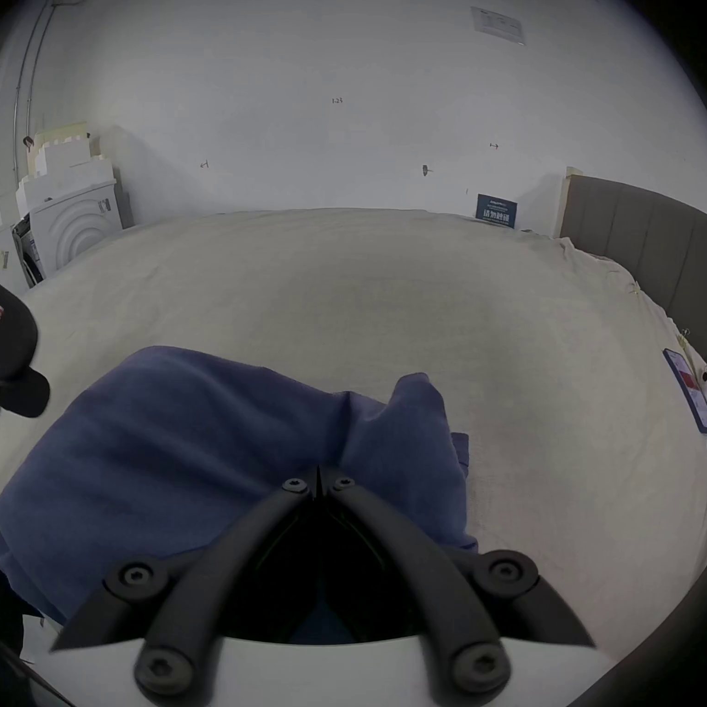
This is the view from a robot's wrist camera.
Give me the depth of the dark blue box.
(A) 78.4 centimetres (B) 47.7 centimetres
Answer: (A)
